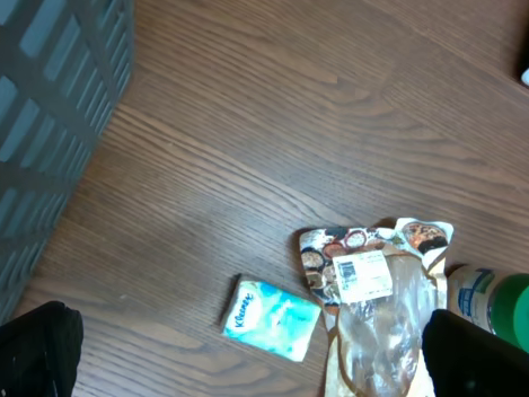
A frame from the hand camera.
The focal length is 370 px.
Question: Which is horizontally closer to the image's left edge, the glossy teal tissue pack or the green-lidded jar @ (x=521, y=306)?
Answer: the glossy teal tissue pack

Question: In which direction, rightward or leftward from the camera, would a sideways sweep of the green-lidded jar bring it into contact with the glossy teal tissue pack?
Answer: leftward

